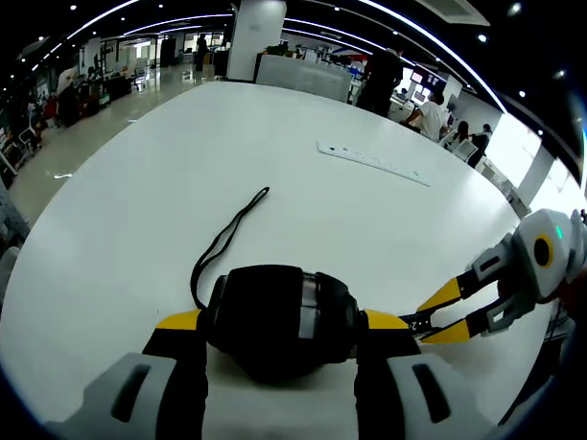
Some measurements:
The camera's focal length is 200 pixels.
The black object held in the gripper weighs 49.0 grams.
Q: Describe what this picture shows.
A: Two grippers with yellow-marked fingers are at a black object with a cord strap on a white table, with a white ruler-like strip further back and people in an office behind.
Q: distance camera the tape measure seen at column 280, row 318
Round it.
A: approx. 8 centimeters
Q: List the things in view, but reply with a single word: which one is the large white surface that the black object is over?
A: table
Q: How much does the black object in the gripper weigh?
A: The black object weighs 49.0 grams.
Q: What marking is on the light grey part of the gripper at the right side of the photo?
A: a yellow ring around a dark centre
